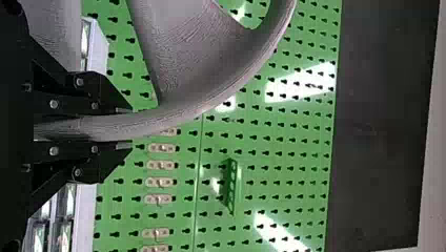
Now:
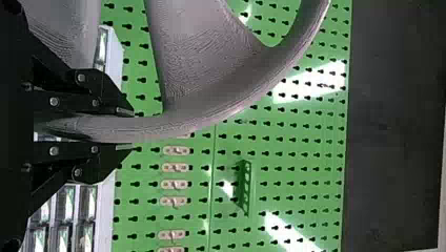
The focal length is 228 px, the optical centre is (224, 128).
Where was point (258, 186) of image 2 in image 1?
[244, 185]
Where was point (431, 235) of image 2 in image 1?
[412, 236]
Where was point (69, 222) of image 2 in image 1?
[46, 219]
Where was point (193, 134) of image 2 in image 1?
[179, 132]
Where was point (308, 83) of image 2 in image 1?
[297, 83]
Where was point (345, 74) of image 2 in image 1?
[333, 74]
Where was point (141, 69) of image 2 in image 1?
[127, 64]
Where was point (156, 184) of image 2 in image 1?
[140, 181]
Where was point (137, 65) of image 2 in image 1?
[123, 60]
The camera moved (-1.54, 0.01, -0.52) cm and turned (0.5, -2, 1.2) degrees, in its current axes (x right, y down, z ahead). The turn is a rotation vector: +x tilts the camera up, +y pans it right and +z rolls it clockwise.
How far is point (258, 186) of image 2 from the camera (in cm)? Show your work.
Match in image 1: (244, 185)
Lens distortion: small
With the camera's turn undone = (244, 185) rotated by (-0.5, 2, -1.2) degrees = (253, 187)
Disparity in x = 253 - 258 = -5 px, too small to triangulate
Estimated depth ~ 73.1 cm
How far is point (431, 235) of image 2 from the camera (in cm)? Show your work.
Match in image 1: (412, 236)
Lens distortion: small
With the camera's turn undone = (412, 236) rotated by (-0.5, 2, -1.2) degrees = (429, 238)
Disparity in y = 238 - 235 = 3 px, too small to triangulate
Estimated depth ~ 102.0 cm
